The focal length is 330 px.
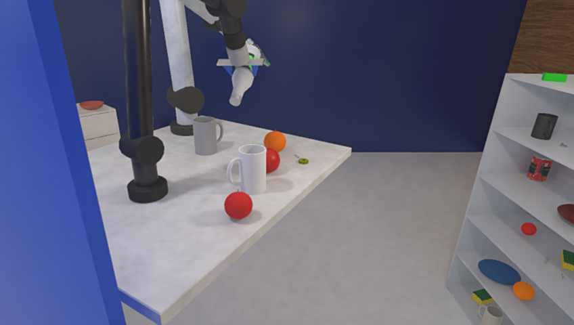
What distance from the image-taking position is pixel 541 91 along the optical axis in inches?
55.18

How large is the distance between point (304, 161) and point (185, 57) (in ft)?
1.820

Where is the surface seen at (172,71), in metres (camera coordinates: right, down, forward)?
(-0.399, -0.319, 1.166)

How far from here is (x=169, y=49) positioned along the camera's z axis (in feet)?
3.725

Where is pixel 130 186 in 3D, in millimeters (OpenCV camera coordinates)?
(-374, 57, 795)

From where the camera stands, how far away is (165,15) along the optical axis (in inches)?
42.83

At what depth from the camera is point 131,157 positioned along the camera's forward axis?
2.486 feet

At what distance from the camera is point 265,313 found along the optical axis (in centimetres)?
162.2

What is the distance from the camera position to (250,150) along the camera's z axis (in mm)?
867

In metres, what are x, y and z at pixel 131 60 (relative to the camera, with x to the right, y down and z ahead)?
(-0.323, -0.212, 0.694)

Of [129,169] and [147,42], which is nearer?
[147,42]

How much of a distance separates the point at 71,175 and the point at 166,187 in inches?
19.85

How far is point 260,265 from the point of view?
1.932 meters

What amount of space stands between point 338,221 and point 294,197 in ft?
5.269

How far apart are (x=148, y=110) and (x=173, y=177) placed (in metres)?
0.242

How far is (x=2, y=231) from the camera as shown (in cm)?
50.3

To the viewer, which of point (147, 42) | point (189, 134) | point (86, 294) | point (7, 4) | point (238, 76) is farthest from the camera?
point (189, 134)

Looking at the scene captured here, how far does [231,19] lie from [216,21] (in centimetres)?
57.0

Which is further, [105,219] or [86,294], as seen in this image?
[105,219]

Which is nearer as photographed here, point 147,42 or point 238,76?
point 147,42

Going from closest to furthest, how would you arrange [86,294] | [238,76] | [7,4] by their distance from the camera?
[7,4], [86,294], [238,76]

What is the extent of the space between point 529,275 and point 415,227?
107.0cm

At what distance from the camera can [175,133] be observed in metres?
1.235
